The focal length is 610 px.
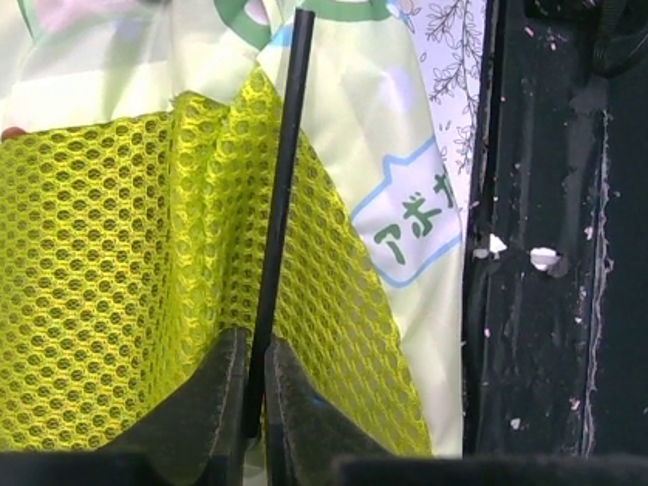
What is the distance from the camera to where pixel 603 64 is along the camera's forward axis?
35.1cm

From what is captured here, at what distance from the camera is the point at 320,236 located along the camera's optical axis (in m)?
0.145

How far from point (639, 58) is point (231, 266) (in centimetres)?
27.5

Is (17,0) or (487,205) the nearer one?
(17,0)

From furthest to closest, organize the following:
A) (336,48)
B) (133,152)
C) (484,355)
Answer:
(484,355), (133,152), (336,48)

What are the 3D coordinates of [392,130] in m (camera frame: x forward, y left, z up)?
(0.133, -0.014, 0.024)

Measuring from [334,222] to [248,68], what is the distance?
0.135 feet

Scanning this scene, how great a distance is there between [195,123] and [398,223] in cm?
5.3

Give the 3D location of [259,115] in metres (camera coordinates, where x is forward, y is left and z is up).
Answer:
(0.139, 0.015, 0.029)

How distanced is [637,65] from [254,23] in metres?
0.294

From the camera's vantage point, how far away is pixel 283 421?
0.296ft

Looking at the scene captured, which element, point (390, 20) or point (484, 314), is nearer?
point (390, 20)

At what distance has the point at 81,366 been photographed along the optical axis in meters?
0.161

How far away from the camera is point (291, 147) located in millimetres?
126

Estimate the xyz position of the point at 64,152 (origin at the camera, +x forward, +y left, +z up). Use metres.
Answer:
(0.150, 0.066, 0.023)

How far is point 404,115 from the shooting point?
13.4 cm

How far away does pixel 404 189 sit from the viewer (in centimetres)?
13.6

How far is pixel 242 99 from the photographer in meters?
0.140

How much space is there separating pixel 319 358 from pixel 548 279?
0.228m

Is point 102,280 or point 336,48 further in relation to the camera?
point 102,280

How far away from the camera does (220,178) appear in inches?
5.64

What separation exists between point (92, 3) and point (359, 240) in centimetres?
8.5

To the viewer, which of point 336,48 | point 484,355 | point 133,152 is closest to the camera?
point 336,48
